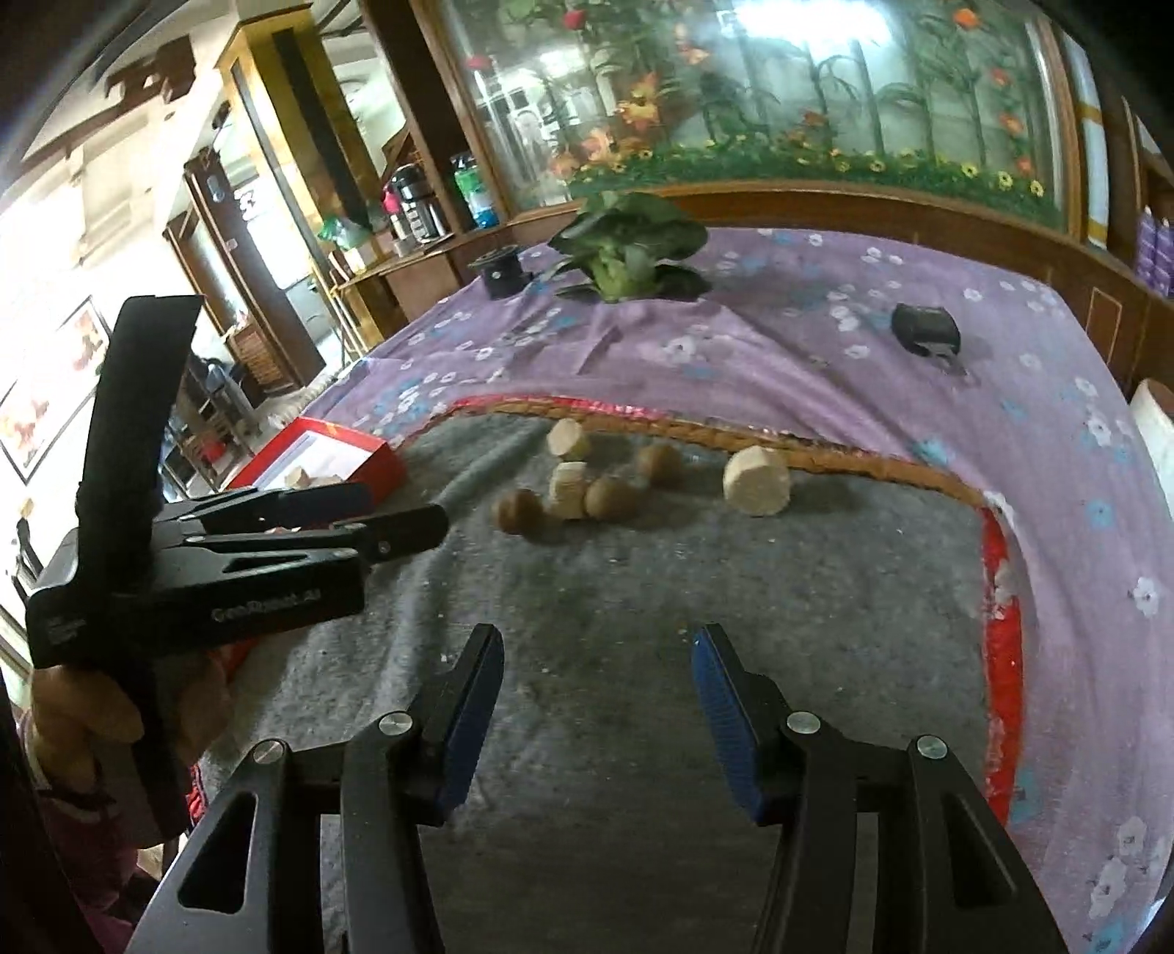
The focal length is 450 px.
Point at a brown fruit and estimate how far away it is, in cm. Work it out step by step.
Pixel: (515, 511)
Endpoints: (519, 489), (519, 534)
Size in pixels = 534 - 489 = 45 px
Physical size ≈ 2.3 cm
Distance = focal length × physical size / size in pixels = 450 × 2.3 / 45 = 23.0 cm
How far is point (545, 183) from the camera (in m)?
1.19
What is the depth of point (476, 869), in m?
0.13
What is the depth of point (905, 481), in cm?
17.4
